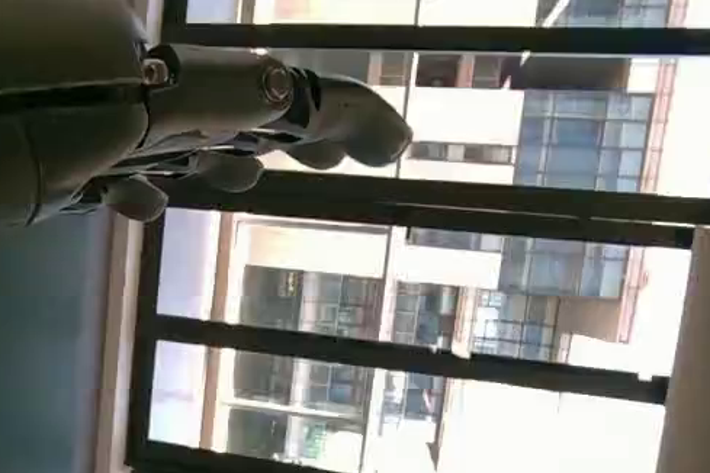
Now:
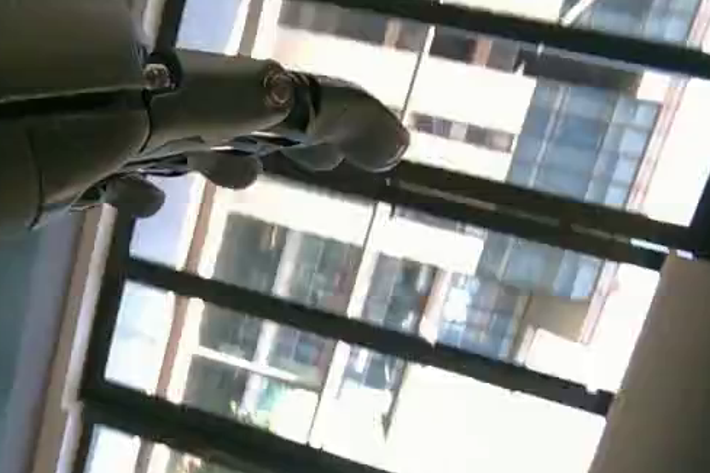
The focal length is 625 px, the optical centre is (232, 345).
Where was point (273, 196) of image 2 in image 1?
[285, 243]
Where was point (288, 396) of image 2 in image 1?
[330, 438]
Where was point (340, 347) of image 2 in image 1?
[374, 382]
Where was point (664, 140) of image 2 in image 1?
[664, 125]
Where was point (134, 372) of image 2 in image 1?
[175, 430]
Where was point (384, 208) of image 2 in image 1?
[398, 233]
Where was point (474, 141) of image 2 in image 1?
[473, 159]
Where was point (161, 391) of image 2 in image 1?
[204, 445]
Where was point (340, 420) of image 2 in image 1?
[387, 453]
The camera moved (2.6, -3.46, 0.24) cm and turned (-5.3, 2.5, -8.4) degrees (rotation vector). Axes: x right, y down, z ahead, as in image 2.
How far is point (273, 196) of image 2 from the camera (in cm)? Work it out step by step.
In image 1: (285, 243)
Lens distortion: small
With the camera's turn undone = (285, 243) rotated by (5.3, -2.5, 8.4) degrees = (277, 190)
Shift in y = 190 - 196 = -6 px, too small to triangulate
Depth by eye ≈ 224.1 cm
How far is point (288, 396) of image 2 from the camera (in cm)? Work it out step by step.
In image 1: (330, 438)
Lens distortion: small
With the camera's turn undone = (330, 438) rotated by (5.3, -2.5, 8.4) degrees = (291, 390)
Shift in y = 390 - 396 = -6 px, too small to triangulate
Depth by eye ≈ 232.7 cm
